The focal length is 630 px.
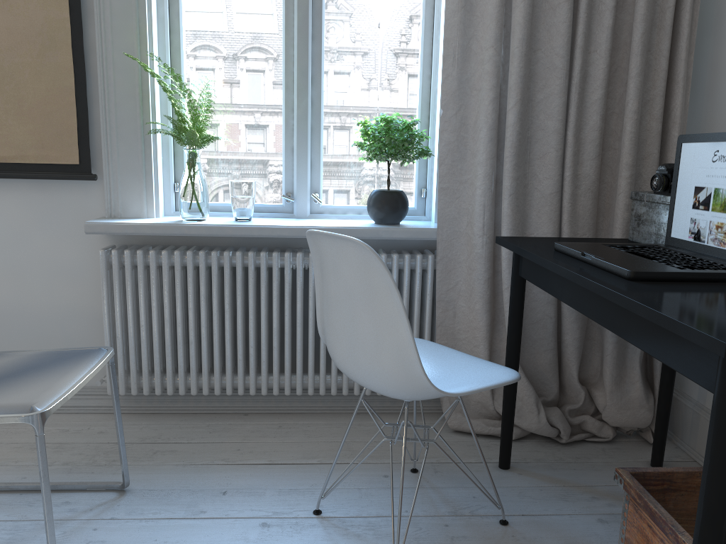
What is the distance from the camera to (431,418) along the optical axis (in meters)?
2.45

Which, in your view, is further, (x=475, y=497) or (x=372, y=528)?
(x=475, y=497)

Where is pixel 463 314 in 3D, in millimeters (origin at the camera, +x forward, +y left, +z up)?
(2268, -362, -111)

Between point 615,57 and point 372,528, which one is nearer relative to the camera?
point 372,528

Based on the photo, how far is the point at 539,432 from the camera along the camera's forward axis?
2231 millimetres

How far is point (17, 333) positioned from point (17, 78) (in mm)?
937

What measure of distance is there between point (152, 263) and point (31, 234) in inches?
19.7

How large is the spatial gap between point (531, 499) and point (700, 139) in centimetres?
111

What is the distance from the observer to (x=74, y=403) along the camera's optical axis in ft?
7.94

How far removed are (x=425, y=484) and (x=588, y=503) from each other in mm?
483

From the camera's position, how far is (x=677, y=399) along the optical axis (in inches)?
90.8

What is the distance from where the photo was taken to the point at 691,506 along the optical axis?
4.94 feet

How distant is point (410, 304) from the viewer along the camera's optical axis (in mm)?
2433

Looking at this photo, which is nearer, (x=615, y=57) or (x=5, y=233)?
(x=615, y=57)

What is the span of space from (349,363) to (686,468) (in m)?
0.84

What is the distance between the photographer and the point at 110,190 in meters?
2.29

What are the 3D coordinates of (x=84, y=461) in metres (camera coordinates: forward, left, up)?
(2.04, 0.90, -0.58)

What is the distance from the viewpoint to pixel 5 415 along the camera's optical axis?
1.29m

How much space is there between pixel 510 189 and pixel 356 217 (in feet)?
2.09

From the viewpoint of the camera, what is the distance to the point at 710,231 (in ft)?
5.02

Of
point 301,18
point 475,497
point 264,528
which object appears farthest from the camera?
point 301,18

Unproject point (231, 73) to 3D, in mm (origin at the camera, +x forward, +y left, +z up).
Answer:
(2373, 496, 794)

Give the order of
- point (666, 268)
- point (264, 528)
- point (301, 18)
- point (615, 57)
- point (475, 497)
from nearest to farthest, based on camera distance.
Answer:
1. point (666, 268)
2. point (264, 528)
3. point (475, 497)
4. point (615, 57)
5. point (301, 18)
